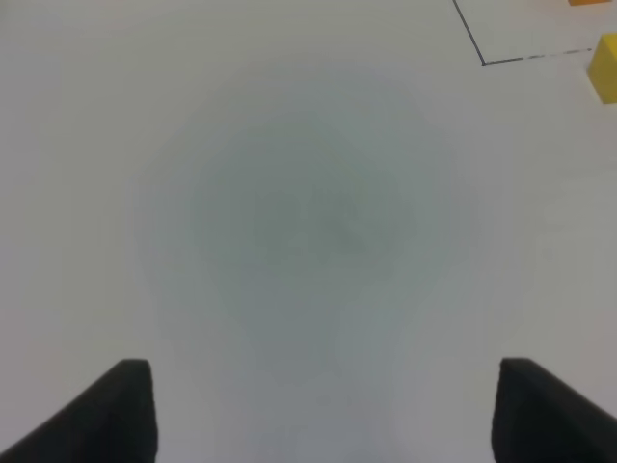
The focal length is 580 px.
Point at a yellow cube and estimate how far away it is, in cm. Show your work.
Position in the image: (607, 67)
Opposite edges: (602, 35), (602, 101)
Span in pixels = 101 - 35 = 66 px
Physical span: about 5.6 cm
Distance = focal length * physical span / span in pixels = 580 * 5.6 / 66 = 49.2 cm
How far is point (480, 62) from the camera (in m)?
0.52
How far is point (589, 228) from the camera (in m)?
0.42
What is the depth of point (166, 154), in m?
0.48
